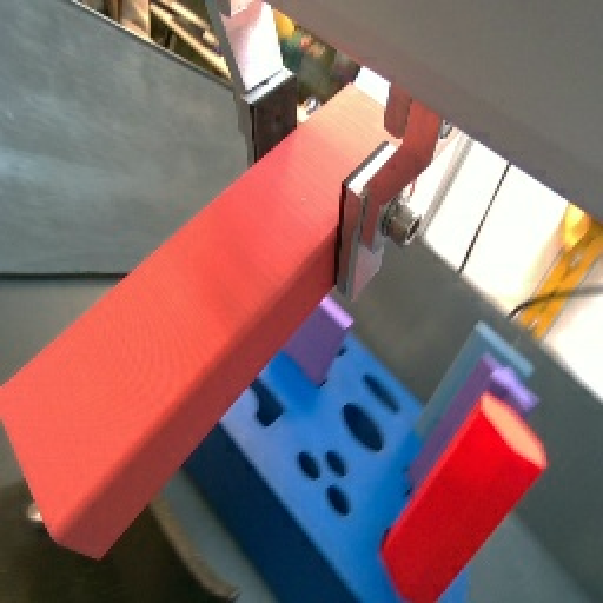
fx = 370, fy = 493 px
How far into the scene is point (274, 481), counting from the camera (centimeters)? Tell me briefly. Measured from the camera, point (274, 481) is 23.4 cm away.
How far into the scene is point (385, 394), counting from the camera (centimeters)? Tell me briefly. Measured from the camera, point (385, 394) is 39.7 cm away.
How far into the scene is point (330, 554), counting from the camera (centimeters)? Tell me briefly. Measured from the camera, point (330, 554) is 21.8 cm away.
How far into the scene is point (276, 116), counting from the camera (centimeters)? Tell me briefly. Measured from the camera, point (276, 116) is 13.8 cm away.
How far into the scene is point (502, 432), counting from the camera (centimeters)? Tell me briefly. Measured from the camera, point (502, 432) is 19.1 cm away.
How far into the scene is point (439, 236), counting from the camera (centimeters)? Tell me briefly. Measured from the camera, point (439, 236) is 63.7 cm away.
